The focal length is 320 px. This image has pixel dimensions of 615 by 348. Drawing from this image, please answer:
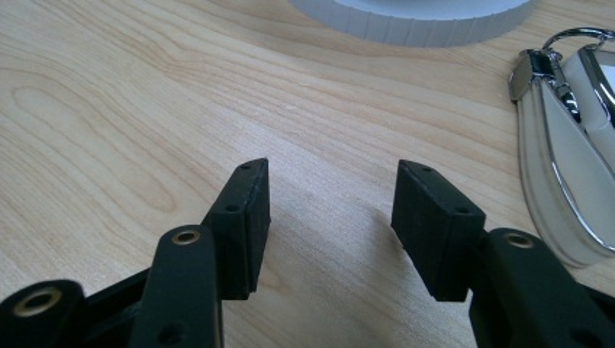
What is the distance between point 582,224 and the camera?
0.10 metres

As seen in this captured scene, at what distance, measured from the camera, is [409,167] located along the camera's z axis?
0.09 meters

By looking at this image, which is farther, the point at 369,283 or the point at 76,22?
the point at 76,22

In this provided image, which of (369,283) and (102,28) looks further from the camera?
(102,28)

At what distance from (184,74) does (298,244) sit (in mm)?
99

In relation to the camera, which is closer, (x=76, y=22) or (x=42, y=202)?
(x=42, y=202)

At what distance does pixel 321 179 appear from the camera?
12.2cm

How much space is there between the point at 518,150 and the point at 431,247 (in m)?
0.08

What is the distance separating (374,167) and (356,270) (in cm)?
4.1

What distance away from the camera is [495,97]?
143 millimetres

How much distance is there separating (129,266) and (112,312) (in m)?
0.05

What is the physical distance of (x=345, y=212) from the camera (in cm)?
11.5

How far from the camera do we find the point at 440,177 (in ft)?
0.28

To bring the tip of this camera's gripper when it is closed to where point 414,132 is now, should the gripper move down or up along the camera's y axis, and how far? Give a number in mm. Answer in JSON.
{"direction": "up", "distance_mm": 24}

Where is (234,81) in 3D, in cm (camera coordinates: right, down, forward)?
(-3.4, -4.3, 14.7)

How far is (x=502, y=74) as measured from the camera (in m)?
0.15

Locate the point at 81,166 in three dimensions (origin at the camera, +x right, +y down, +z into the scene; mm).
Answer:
(-89, -3, 125)

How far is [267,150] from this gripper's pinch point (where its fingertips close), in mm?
34

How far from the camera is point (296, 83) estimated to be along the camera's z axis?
0.481 ft

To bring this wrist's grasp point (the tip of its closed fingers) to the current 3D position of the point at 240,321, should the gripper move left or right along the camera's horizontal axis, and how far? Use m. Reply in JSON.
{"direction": "left", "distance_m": 0.029}

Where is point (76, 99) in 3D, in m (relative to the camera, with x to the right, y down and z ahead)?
(-0.105, -0.034, 0.142)

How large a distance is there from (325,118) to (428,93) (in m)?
0.05

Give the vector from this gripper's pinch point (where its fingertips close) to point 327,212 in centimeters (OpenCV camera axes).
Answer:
(-0.2, 0.8, 0.2)

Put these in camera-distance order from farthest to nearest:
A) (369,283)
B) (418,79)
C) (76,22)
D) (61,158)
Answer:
(76,22)
(418,79)
(61,158)
(369,283)

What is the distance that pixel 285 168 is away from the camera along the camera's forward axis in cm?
12.4

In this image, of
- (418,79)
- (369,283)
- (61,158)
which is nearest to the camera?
(369,283)

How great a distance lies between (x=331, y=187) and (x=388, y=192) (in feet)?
0.07
